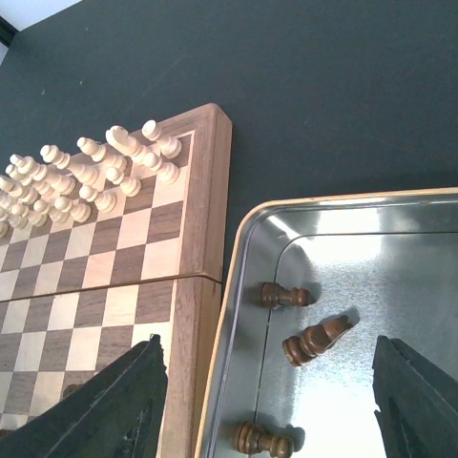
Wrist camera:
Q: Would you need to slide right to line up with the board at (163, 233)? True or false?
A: false
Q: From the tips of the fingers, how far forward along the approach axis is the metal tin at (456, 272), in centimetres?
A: around 9.3 centimetres
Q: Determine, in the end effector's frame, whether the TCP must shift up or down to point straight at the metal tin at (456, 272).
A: down
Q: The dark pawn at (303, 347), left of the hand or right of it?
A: right
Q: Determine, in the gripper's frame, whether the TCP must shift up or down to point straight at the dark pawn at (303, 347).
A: down
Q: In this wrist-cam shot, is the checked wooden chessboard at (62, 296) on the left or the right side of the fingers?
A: left
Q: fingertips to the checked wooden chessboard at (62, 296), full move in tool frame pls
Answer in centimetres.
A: 16.2 centimetres left, 10.5 centimetres down and 16.9 centimetres forward
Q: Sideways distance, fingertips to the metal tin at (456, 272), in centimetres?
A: 9.8 centimetres right
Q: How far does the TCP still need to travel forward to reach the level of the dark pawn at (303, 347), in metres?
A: around 0.080 metres
